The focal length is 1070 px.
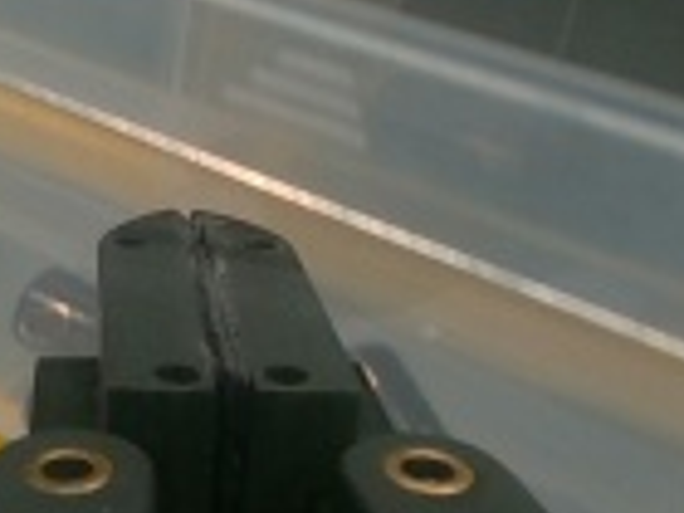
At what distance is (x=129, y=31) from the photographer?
0.12m

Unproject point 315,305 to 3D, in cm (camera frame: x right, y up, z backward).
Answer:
(-0.3, -0.4, -9.6)

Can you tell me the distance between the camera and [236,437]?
8.4 centimetres

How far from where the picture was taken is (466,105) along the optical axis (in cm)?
10.2

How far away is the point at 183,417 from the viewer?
0.08 m

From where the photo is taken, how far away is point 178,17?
0.12 meters

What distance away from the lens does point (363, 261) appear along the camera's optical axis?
0.438ft

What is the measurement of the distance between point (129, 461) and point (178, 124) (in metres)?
0.07

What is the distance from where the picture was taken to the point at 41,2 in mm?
131

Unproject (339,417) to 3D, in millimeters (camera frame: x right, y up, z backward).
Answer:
(-1, -12, -83)

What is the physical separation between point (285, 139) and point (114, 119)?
3.2cm

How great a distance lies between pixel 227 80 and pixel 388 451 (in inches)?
2.20

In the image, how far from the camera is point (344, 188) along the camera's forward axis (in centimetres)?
12.2

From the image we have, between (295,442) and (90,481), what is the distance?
18 millimetres

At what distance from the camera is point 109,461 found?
0.240ft

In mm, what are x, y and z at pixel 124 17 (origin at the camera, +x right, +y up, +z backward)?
(-26, 28, -123)
